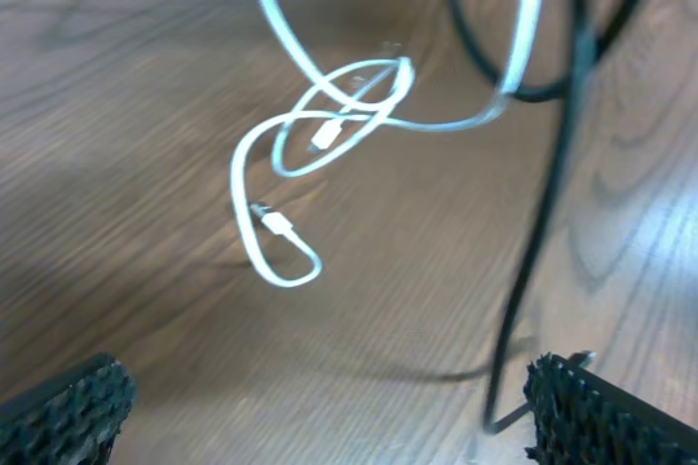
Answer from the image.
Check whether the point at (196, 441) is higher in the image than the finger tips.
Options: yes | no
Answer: no
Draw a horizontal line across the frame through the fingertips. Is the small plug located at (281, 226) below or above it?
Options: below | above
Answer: above
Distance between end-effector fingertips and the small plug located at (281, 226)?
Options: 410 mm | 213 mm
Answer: 213 mm
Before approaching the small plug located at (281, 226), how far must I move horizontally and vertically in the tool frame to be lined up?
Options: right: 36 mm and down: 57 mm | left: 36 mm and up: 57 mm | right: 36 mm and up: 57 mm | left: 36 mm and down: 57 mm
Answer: left: 36 mm and down: 57 mm
